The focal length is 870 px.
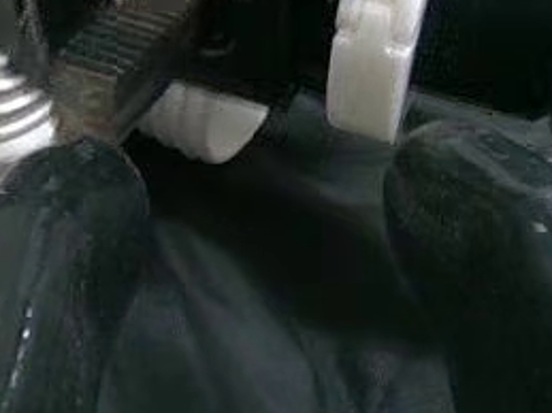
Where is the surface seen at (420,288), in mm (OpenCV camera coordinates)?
(15, 8, 96)

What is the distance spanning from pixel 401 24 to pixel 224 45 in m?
0.03

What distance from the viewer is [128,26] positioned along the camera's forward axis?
9.9cm

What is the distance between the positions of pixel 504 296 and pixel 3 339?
4.0 cm

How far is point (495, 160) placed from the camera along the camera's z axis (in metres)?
0.08

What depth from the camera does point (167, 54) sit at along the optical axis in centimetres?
10.4

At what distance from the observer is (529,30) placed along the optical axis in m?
0.11

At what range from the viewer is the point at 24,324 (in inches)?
2.45

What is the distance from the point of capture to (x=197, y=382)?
0.578ft

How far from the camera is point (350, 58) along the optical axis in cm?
10.4

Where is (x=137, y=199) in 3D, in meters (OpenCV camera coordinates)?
(-0.014, -0.001, 0.087)

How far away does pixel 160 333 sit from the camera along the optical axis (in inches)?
7.15

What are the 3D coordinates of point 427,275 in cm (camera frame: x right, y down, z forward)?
(1.5, 0.7, 9.2)

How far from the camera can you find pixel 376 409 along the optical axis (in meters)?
0.18
